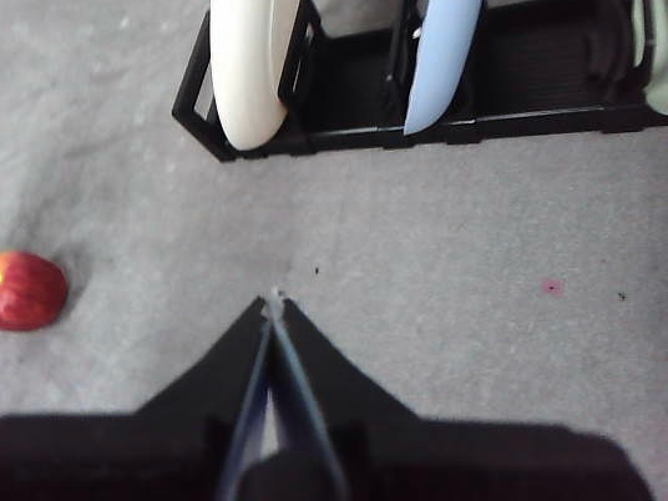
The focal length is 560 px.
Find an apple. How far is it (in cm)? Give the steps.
Location: (20, 291)
Endpoints: (16, 332), (24, 251)
Apparent span = √((24 - 16)² + (332 - 251)²) = 81 px
Physical span ≈ 7.1 cm
Distance from the camera = focal length · physical span / apparent span = 560 · 7.1 / 81 = 49.1 cm
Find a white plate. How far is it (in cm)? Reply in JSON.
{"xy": [258, 20], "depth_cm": 36.1}
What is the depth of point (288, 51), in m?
0.44
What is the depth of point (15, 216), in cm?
63.2
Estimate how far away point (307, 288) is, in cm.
42.2
